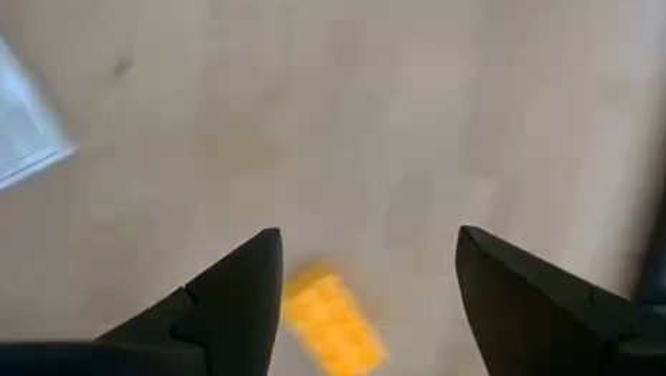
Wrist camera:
How far does the camera sit from the spot at pixel (83,194), in mm?

209 mm

Let me know whether the yellow brick seen at (335,326) is farther from the camera than 130 mm.

yes

what is distance of the spot at pixel (529,259) to the camera
Report lengths in mm.

87 mm

How far do you reckon the yellow brick seen at (335,326) is from the spot at pixel (378,26), in mm?

155 mm

From where the camera sits, does the spot at pixel (133,71) lie nearer than the spot at pixel (491,352)?

no

Now find how far the spot at pixel (440,193) is from the spot at pixel (529,259). Report lengths in mm.

181 mm

What is the distance between the camera and the spot at pixel (440,193), in mm?

266 mm

